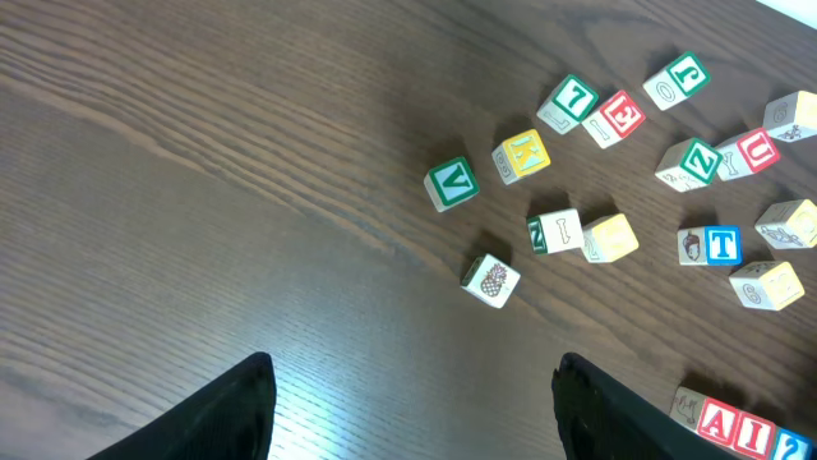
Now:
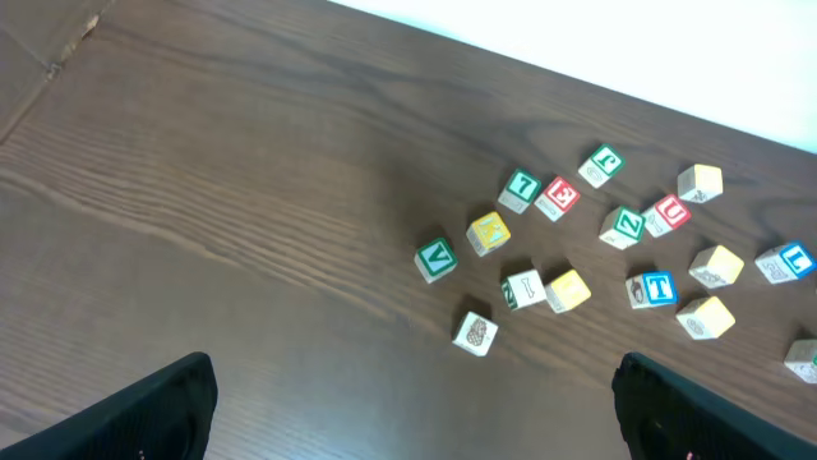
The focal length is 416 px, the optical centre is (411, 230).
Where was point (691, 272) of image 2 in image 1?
[758, 228]
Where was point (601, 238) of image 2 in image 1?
[658, 175]
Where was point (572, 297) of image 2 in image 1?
[614, 246]
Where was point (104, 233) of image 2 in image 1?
[19, 110]
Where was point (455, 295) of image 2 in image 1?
[469, 230]
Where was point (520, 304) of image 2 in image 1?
[550, 250]
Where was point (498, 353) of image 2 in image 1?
[514, 304]
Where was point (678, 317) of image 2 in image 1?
[732, 280]
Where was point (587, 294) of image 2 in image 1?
[635, 245]
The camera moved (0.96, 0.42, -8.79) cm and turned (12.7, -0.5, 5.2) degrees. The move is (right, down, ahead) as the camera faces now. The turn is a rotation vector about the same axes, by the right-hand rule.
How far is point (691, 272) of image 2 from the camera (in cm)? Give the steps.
Match in image 1: (758, 228)
Lens distortion: small
With the camera's turn undone = (758, 228) rotated by (-12.7, 0.5, -5.2) degrees = (772, 289)
Shift in x = 772 - 691 = 81 px
Pixels from centre = 772 - 411 = 361 px
Depth = (focal length × move right - pixels from centre × move ahead) / shift = (416 × 0.96 - 361 × (-8.79)) / 81 = (399.36 - (-3173.19)) / 81 = 3572.55 / 81 = 44.1 cm
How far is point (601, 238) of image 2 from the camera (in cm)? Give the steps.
Match in image 1: (658, 175)
Lens distortion: small
With the camera's turn undone = (658, 175) rotated by (-12.7, 0.5, -5.2) degrees = (659, 245)
Shift in x = 659 - 601 = 58 px
Pixels from centre = 659 - 411 = 248 px
Depth = (focal length × move right - pixels from centre × move ahead) / shift = (416 × 0.96 - 248 × (-8.79)) / 58 = (399.36 - (-2179.92)) / 58 = 2579.28 / 58 = 44.5 cm
